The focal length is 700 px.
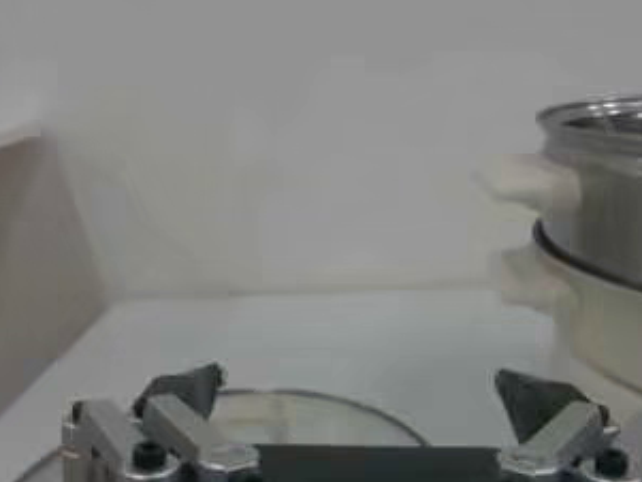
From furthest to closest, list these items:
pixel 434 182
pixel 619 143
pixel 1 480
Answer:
pixel 434 182, pixel 1 480, pixel 619 143

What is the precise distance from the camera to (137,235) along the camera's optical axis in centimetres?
79.2

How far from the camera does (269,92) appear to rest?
2.426ft

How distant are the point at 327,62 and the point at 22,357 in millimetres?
499

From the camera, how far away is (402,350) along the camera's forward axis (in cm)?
62.7

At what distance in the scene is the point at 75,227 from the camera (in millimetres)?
796

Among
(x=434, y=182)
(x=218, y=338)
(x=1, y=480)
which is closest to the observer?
(x=1, y=480)

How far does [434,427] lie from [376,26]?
1.343 ft

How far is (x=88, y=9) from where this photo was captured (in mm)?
737

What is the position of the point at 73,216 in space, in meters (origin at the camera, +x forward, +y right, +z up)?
(0.794, -0.278, 0.028)

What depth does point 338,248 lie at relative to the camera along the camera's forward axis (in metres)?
0.77

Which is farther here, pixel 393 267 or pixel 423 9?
pixel 393 267

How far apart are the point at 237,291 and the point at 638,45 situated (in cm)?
49.5

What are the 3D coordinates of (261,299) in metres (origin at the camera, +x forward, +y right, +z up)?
(0.766, -0.064, -0.063)

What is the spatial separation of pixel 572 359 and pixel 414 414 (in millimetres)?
164

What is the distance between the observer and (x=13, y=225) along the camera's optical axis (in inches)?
31.61

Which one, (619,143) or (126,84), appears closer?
(619,143)

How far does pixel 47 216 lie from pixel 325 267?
0.32m

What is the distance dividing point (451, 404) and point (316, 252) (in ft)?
0.93

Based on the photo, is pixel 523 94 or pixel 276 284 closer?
pixel 523 94

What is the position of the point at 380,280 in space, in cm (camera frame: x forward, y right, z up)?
(77.3, 6.6, -4.3)

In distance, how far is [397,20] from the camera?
0.71 metres

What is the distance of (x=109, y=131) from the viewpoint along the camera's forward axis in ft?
2.51
